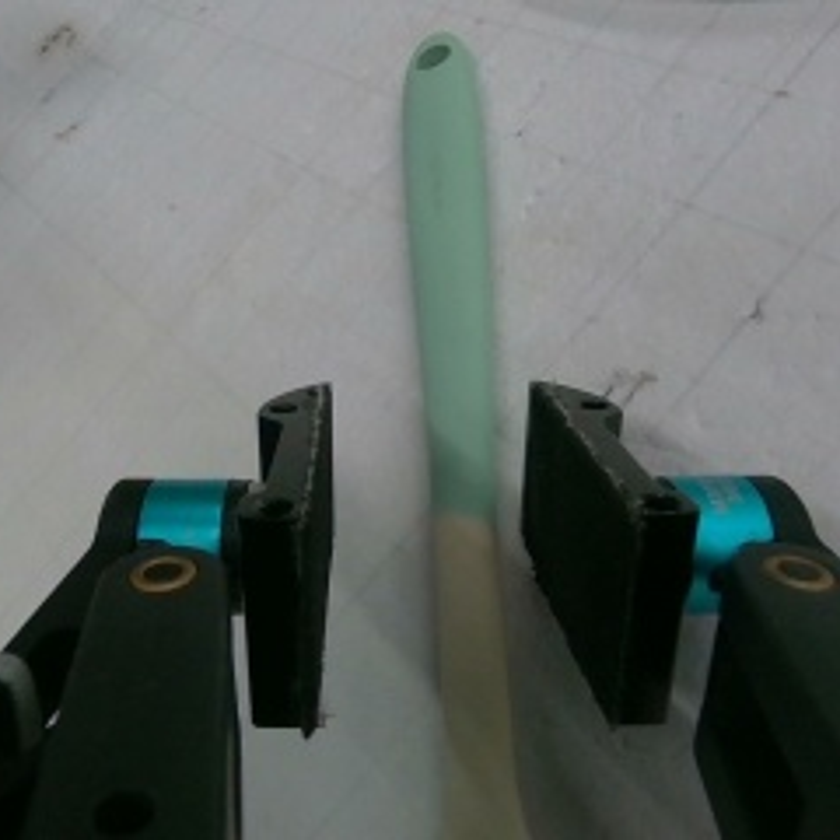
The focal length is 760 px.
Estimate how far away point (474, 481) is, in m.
0.114
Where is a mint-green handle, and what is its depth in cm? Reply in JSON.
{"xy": [442, 152], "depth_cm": 14.4}
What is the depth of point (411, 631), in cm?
11.2
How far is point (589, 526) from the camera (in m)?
0.076
